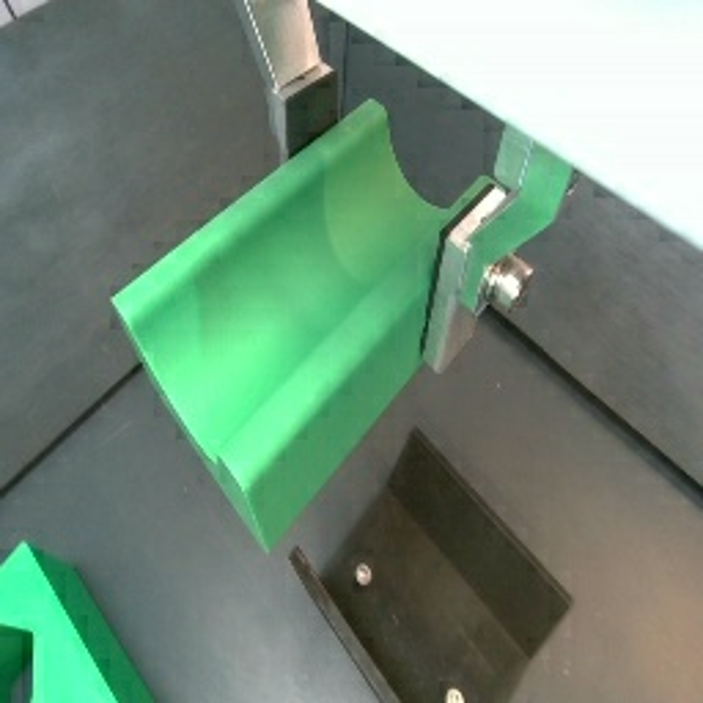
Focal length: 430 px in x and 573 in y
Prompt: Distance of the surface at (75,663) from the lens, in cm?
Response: 23.7 centimetres.

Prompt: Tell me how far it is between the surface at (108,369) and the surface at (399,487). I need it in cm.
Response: My estimate is 25.2 centimetres.

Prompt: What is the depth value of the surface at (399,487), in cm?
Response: It's roughly 30.3 centimetres from the lens.

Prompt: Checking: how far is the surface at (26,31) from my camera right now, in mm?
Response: I'd say 320 millimetres.

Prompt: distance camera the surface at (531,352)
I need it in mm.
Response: About 354 millimetres from the camera.

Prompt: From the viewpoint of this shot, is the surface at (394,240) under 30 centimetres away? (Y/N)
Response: Y

